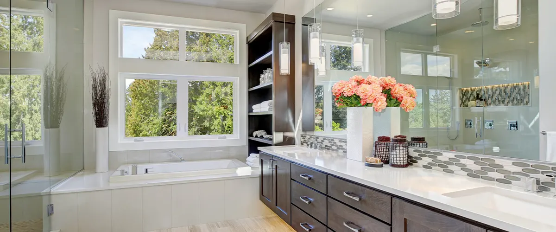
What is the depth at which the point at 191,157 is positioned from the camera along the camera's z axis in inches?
159

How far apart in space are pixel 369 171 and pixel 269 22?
2.20m

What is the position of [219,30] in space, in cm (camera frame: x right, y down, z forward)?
(-83, -122, 421)

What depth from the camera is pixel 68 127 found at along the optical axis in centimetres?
318

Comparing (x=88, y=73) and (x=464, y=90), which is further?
(x=88, y=73)

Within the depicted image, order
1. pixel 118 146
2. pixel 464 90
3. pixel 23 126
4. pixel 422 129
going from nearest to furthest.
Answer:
pixel 464 90, pixel 422 129, pixel 23 126, pixel 118 146

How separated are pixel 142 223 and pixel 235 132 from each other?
5.78ft

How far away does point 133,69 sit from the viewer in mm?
3781

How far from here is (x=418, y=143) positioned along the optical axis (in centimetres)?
185

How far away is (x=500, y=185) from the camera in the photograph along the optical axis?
135 centimetres

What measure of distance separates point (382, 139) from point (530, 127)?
0.84 metres

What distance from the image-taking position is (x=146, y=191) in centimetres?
296

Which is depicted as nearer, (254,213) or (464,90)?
(464,90)

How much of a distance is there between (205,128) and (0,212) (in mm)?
2421

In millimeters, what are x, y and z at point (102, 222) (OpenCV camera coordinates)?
(-1677, 1012, 2811)

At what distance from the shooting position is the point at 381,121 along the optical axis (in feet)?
6.93

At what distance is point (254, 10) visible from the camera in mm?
4262

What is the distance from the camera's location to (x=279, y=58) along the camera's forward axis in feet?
9.93

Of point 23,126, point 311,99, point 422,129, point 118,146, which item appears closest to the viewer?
point 422,129

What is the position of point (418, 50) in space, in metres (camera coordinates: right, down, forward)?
(0.87, -0.40, 1.81)

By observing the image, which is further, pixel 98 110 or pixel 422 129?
pixel 98 110

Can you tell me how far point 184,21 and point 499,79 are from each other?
12.0 feet

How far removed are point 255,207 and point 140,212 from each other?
1.19 meters
